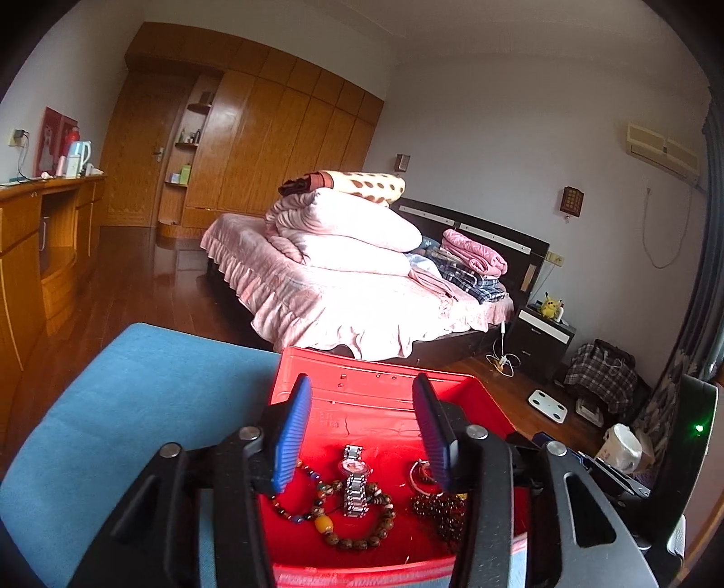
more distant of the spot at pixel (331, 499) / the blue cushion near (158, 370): blue cushion near (158, 370)
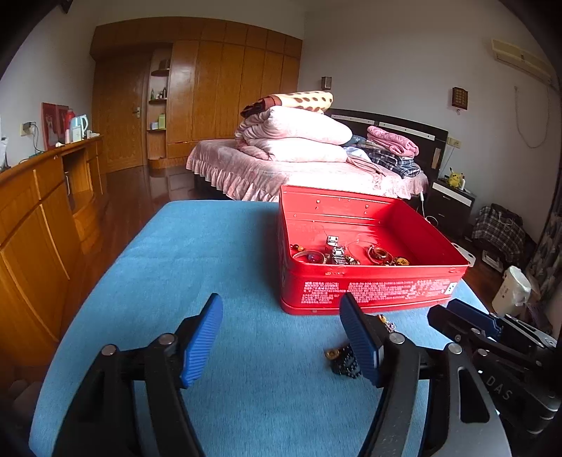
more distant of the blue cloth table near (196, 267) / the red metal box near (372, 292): blue cloth table
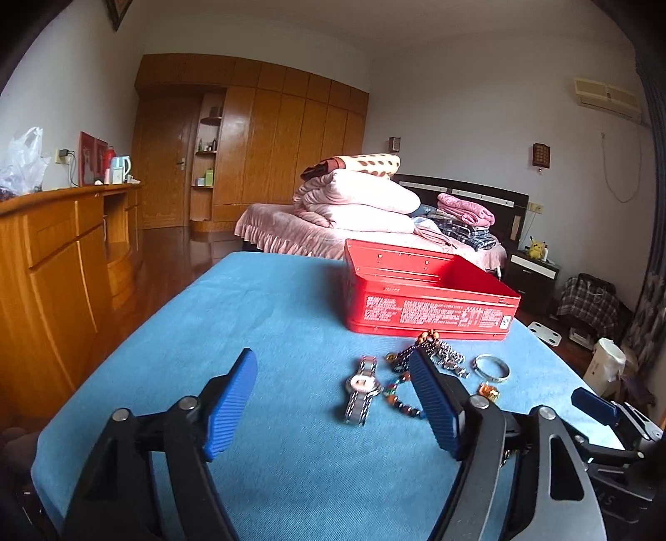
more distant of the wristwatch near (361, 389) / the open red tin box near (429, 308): open red tin box
